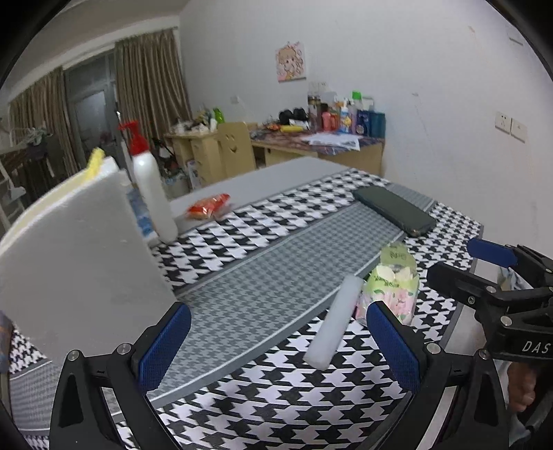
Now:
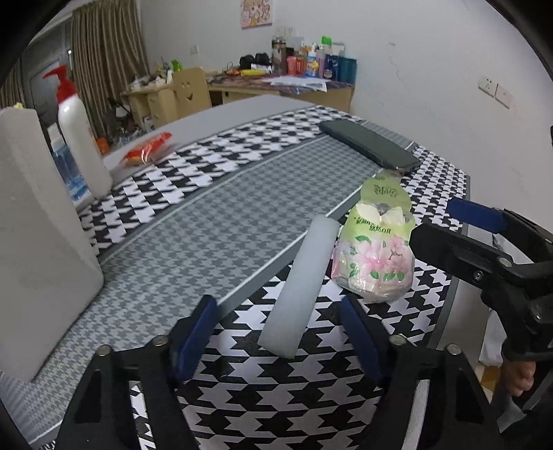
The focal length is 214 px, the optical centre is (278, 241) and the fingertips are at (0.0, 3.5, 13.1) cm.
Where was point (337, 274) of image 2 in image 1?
[360, 316]
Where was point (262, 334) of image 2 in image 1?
[306, 354]
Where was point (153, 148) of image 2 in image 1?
[215, 207]
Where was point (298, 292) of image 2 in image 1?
[332, 327]
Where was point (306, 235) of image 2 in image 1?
[339, 289]
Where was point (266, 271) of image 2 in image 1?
[311, 313]
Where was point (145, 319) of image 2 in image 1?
[218, 341]
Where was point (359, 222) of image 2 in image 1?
[377, 280]
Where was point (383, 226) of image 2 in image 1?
[394, 282]
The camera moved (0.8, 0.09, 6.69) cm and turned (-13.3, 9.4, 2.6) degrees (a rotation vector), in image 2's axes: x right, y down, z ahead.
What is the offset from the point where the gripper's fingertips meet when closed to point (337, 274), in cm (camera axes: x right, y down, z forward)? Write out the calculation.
Same point in image 1: (360, 316)
Lens distortion: too large to triangulate
Estimated depth ≈ 13.7 cm
Right of the camera ≈ 4.0 cm
Down from the camera ≈ 2.2 cm
From the fingertips = (right, down, depth) − fingertips = (4.0, 2.2, 13.7) − (0.0, 3.5, 13.1) = (4.0, -1.3, 0.6) cm
Would the fingertips close on that exact spot? maybe
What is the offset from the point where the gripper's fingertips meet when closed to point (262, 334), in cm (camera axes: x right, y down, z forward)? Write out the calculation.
Same point in image 1: (306, 354)
Lens distortion: too large to triangulate
Estimated depth ≈ 11.2 cm
Right of the camera ≈ -0.9 cm
Down from the camera ≈ 5.2 cm
From the fingertips = (right, down, depth) − fingertips = (-0.9, 5.2, 11.2) − (0.0, 3.5, 13.1) = (-0.9, 1.7, -1.9) cm
Would the fingertips close on that exact spot? maybe
